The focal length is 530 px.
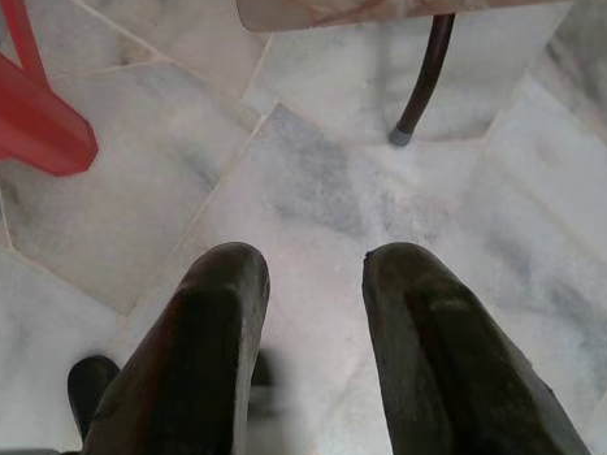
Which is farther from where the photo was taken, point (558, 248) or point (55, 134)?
point (558, 248)

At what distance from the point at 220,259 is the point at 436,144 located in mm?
652

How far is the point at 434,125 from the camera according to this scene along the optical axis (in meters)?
0.709

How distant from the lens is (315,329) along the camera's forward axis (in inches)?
26.43

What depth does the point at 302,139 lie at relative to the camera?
0.692m

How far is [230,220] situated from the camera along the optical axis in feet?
2.210

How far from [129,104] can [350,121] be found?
29.2 centimetres

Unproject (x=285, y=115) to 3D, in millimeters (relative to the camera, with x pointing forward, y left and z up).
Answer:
(693, 25, 148)

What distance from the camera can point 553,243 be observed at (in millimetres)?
709

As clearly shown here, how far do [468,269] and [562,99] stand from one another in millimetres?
272

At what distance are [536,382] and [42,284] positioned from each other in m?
0.679

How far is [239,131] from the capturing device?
0.686 metres

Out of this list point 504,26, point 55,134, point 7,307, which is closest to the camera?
point 55,134

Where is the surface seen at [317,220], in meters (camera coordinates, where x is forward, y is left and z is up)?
(0.684, -0.018, 0.009)

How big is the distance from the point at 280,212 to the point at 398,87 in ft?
0.763

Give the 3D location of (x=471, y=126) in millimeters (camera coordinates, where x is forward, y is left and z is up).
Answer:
(713, -224, 135)

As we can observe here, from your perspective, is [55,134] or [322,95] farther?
[322,95]

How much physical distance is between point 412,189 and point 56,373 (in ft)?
1.675

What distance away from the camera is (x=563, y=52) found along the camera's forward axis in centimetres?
73.7

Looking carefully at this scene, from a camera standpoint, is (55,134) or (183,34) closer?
(55,134)

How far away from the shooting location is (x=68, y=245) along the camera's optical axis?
65.1 cm

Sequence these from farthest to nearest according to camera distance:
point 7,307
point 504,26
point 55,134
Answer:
point 504,26, point 7,307, point 55,134

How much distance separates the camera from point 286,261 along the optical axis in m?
0.675
